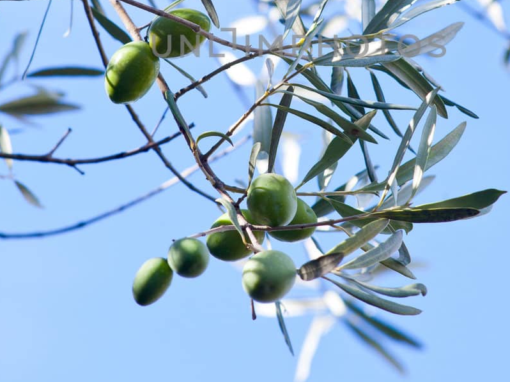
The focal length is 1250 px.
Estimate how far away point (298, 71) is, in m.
0.514
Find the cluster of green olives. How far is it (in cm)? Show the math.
Pixel: (233, 247)
Edges: (133, 294), (313, 212)
Span in the image = √((313 − 133)² + (294 − 212)²) = 198 px
Real span ≈ 7.9 cm
Distance from the camera = focal length × real span ÷ span in the image = 1250 × 7.9 ÷ 198 = 49.9 cm
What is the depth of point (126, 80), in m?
0.531
